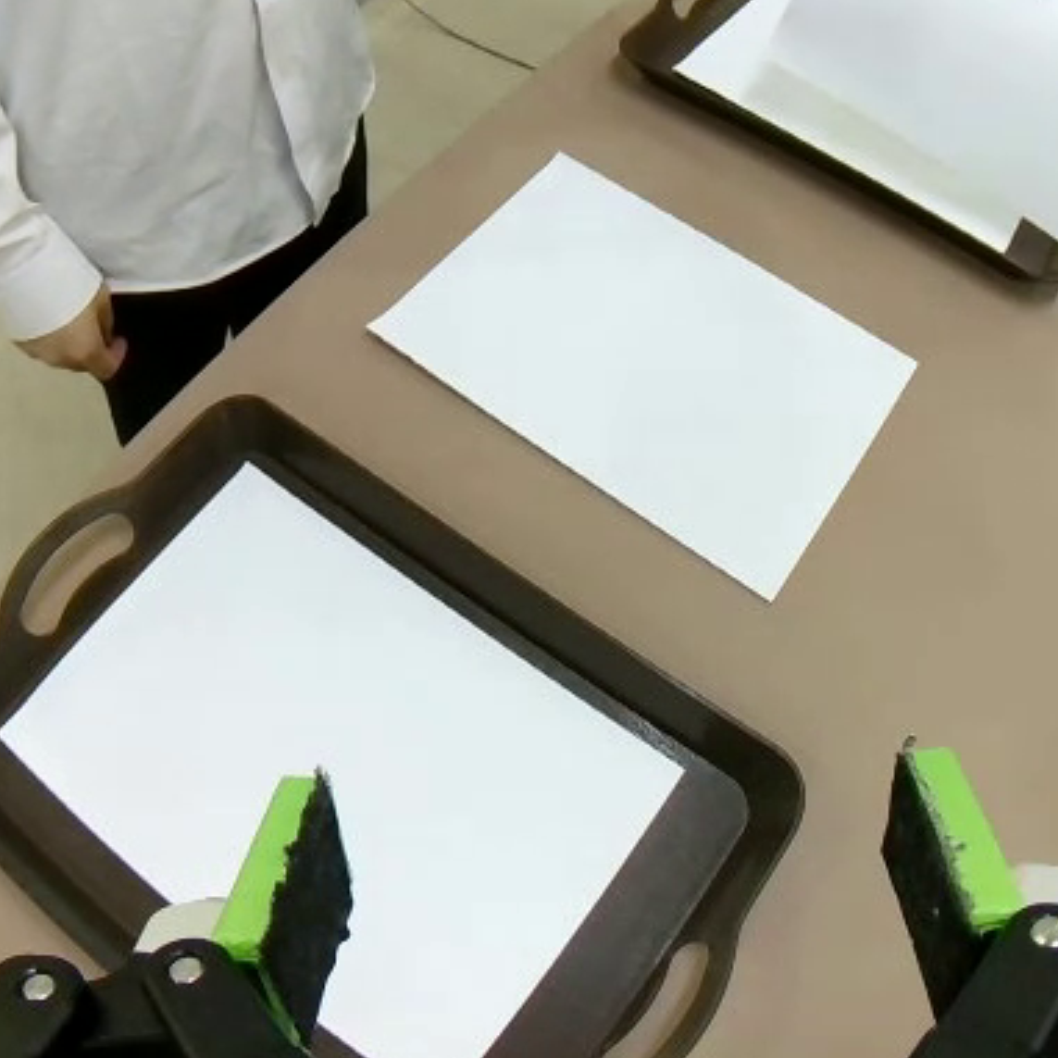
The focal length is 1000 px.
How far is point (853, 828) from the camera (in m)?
0.495
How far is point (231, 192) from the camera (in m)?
0.744
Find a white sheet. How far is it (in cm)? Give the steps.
Pixel: (637, 348)
Edge pixels: (473, 236), (843, 482)
Apparent span = √((843 − 473)² + (482 − 236)²) = 444 px
True span ≈ 29.1 cm
Distance from the camera = focal length × true span ÷ apparent span = 1000 × 29.1 ÷ 444 = 65.5 cm
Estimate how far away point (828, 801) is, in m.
0.502
